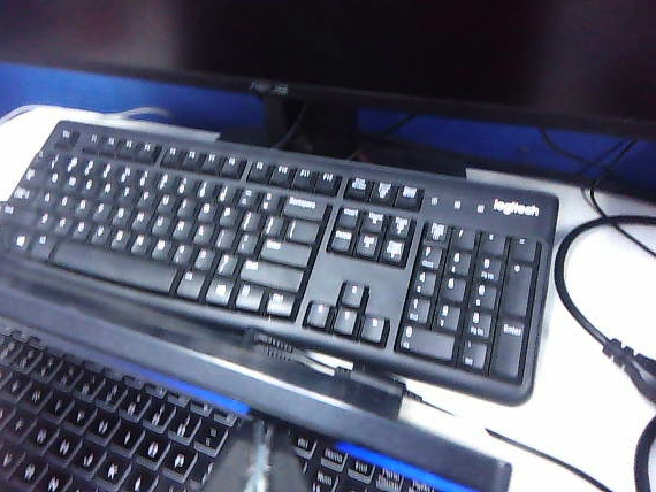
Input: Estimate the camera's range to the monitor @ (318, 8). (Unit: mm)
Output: 302 millimeters
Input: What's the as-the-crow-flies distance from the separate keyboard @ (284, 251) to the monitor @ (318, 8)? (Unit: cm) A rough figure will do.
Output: 17 centimeters
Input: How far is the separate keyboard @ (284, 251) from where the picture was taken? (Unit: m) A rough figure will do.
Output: 0.38 meters
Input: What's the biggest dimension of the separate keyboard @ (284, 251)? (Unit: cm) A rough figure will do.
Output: 44 centimeters
